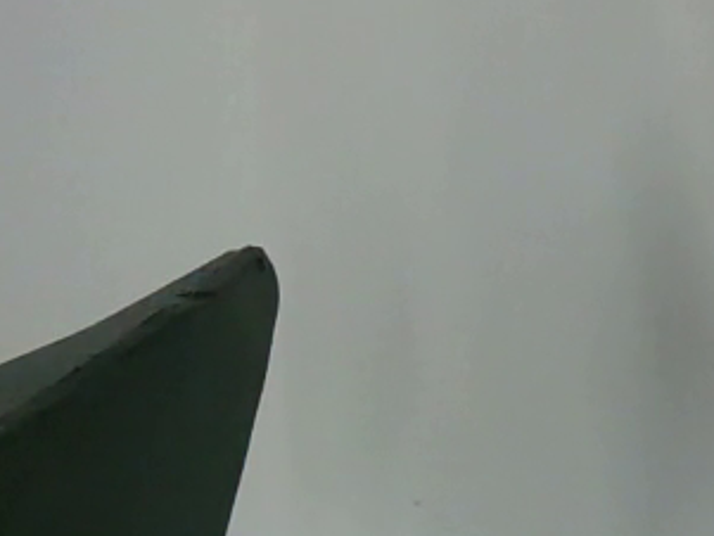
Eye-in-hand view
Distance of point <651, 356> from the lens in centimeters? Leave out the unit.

25.8

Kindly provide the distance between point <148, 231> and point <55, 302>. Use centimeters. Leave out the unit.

3.3

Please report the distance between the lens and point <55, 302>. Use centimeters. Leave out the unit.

32.4

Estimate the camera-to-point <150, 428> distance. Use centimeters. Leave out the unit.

11.7

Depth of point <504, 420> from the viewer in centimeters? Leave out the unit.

26.8

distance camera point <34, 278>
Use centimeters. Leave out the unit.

32.9

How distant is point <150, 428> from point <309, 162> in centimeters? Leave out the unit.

19.9

